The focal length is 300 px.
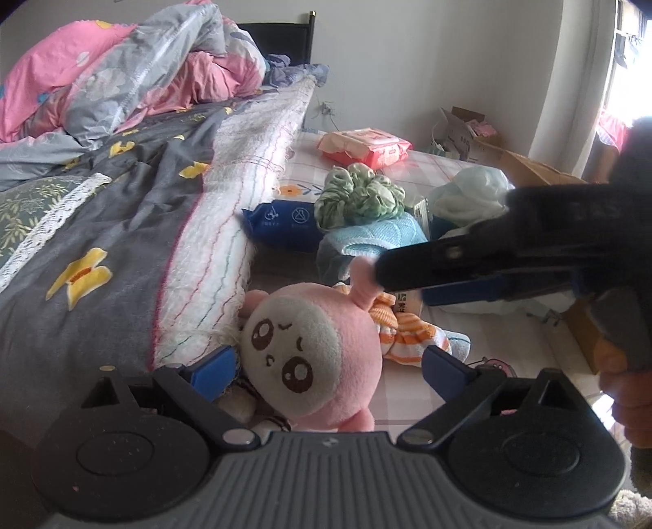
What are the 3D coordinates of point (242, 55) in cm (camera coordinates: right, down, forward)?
(-30.7, -77.4, 81.7)

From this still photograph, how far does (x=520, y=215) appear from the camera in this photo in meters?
0.082

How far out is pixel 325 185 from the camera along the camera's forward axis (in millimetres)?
268

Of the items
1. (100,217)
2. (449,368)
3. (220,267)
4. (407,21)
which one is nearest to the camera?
(449,368)

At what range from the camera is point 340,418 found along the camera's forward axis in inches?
6.45

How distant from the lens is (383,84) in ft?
5.543

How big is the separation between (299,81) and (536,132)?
1.353 meters

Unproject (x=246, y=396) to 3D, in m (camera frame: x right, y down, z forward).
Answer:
(-0.054, 0.078, 0.180)

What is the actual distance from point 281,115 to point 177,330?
64.5cm

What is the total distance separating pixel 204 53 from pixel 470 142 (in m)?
1.544

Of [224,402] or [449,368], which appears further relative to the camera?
[224,402]

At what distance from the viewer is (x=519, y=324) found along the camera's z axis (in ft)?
0.953

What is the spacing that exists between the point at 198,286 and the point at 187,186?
7.54 inches

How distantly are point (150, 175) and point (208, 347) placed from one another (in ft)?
1.028

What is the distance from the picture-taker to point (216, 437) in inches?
2.32

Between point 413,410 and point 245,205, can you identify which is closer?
point 413,410

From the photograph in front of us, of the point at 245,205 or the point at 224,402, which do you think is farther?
the point at 245,205

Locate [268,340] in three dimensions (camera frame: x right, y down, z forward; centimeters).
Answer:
(-3.5, 3.6, 16.7)

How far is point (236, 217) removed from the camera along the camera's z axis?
264mm

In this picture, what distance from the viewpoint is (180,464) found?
0.047m

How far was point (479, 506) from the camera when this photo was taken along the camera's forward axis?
0.038 meters

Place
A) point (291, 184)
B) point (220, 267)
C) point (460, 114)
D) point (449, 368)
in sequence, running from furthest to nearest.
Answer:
point (460, 114)
point (291, 184)
point (220, 267)
point (449, 368)

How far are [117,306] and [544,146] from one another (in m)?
2.004
